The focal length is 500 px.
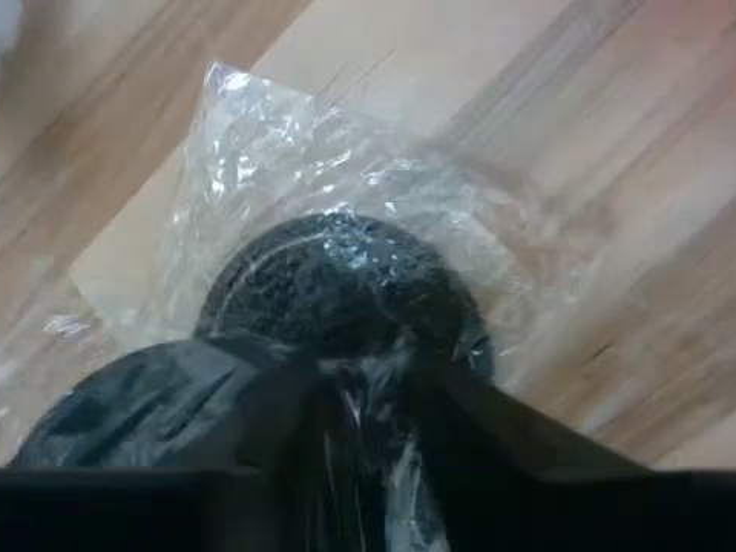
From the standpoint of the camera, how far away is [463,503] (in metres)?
0.08

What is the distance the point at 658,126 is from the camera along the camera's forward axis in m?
0.12

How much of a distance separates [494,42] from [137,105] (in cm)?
9.2

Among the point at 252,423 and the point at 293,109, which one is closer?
the point at 252,423

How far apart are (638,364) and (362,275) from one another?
6.7cm

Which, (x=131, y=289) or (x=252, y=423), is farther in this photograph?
(x=131, y=289)

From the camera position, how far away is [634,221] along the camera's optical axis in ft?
0.38

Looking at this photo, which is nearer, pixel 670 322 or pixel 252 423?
pixel 252 423

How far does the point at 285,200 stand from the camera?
12.5cm

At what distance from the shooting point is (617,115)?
0.12m

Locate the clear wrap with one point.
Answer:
(362, 376)

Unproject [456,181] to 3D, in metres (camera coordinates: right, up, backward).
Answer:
(0.021, 0.022, -0.120)

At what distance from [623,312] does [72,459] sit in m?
0.13

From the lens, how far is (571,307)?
11.9 cm

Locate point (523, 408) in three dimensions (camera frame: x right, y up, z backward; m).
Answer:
(0.024, -0.020, -0.078)

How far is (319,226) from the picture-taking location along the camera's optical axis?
0.374 feet

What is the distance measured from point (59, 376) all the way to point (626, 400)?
0.15m

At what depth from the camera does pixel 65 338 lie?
13.4 cm
